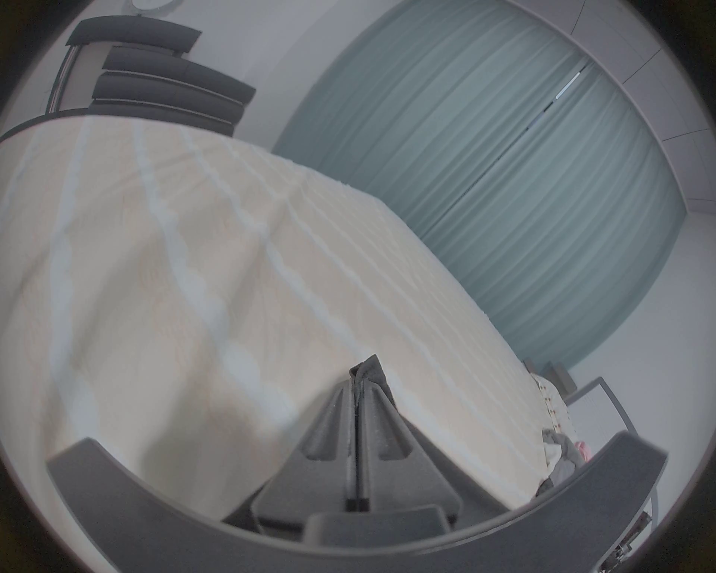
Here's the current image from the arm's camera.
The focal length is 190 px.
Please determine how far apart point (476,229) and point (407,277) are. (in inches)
44 in
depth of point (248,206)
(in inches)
7 in
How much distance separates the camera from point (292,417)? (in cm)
8 cm
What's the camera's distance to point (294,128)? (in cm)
146 cm
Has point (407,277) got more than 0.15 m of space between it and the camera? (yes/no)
yes
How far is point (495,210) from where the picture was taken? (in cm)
105 cm
